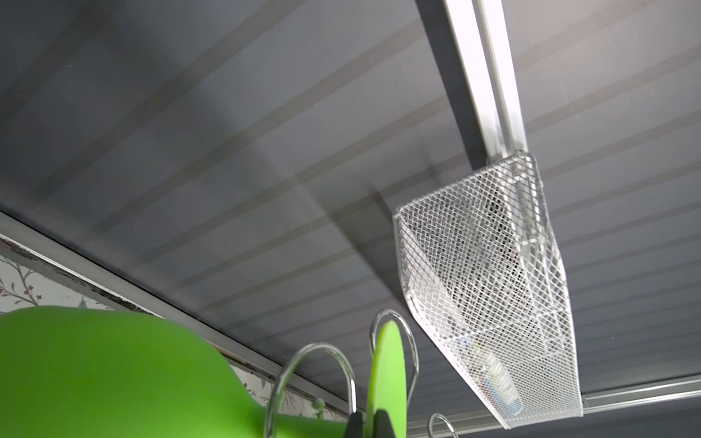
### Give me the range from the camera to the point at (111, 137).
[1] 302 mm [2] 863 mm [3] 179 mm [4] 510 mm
1

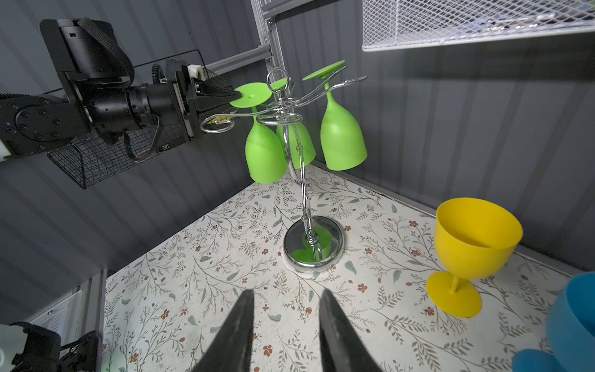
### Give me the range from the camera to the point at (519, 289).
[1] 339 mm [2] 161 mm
1

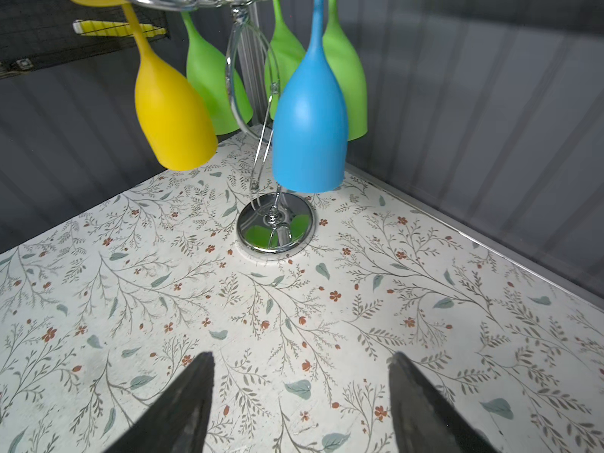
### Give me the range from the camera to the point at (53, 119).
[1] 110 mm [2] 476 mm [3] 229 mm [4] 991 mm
2

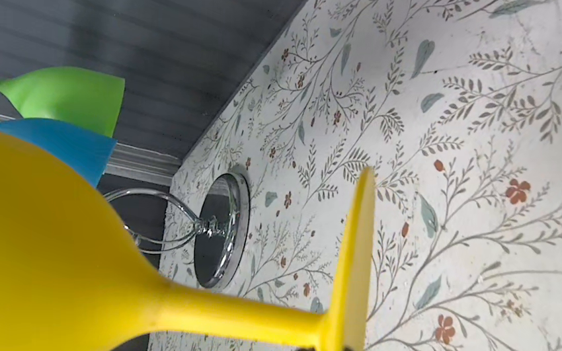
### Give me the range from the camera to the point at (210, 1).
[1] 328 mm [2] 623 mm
2

